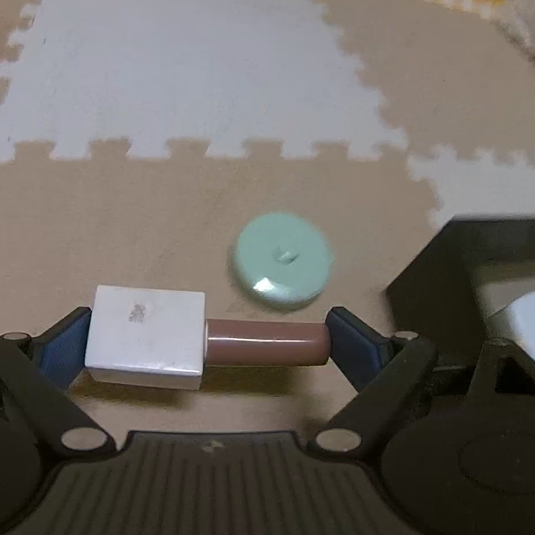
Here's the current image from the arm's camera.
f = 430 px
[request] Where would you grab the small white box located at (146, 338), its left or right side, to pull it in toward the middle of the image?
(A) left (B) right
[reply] (B)
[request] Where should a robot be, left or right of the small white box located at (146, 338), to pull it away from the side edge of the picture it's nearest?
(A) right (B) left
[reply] (A)
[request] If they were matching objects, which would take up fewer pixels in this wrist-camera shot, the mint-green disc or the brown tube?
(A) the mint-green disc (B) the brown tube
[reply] (A)
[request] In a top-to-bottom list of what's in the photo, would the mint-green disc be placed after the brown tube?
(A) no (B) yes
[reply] (A)
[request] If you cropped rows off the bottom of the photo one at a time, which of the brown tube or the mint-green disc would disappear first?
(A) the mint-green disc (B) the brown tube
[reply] (B)
